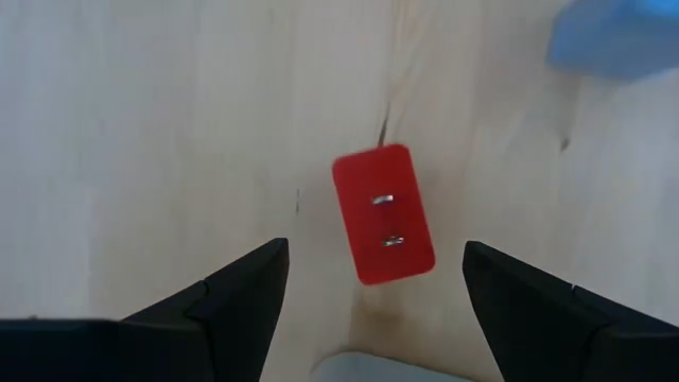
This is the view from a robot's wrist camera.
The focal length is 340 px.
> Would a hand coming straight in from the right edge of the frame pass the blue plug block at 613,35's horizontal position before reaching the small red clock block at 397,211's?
yes
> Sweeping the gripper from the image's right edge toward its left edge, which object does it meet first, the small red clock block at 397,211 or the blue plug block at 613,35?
the blue plug block
